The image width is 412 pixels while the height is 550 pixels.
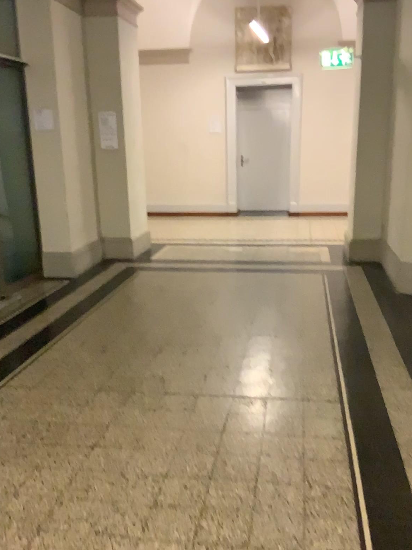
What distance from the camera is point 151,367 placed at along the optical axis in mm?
3677

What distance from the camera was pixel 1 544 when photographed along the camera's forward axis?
2077mm

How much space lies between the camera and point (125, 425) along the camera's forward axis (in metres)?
2.93

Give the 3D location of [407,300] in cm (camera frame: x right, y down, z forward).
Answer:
(179, 23, 496)

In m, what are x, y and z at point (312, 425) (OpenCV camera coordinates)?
(0.55, 0.77, 2.88)

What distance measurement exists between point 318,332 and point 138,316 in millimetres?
1499

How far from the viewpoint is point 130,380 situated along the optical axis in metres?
3.48

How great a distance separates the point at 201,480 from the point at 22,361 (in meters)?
1.85

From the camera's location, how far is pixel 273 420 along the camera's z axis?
9.66ft

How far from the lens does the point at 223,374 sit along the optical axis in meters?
3.53

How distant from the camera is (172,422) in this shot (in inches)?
116

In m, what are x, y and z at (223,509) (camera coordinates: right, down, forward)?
(0.07, 0.94, 2.24)

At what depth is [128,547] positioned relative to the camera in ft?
6.71

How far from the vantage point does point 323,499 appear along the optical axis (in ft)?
7.48
